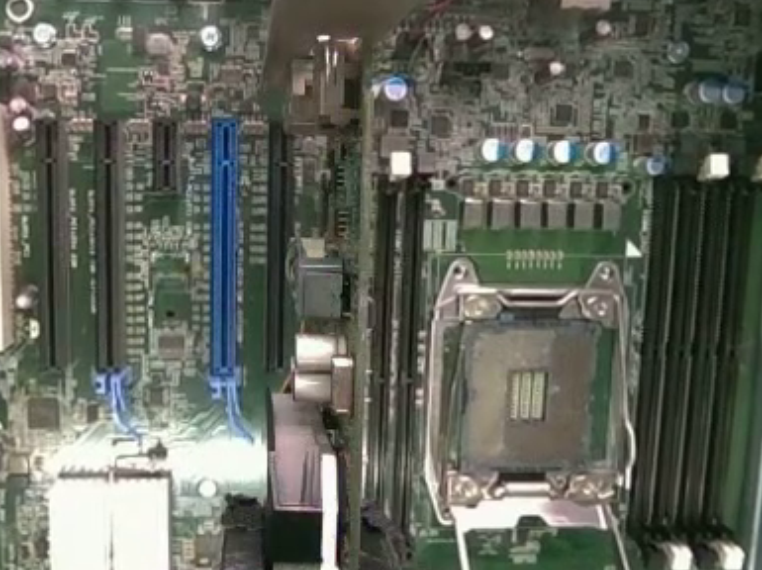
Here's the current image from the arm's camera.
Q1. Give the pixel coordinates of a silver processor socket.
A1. (525, 384)

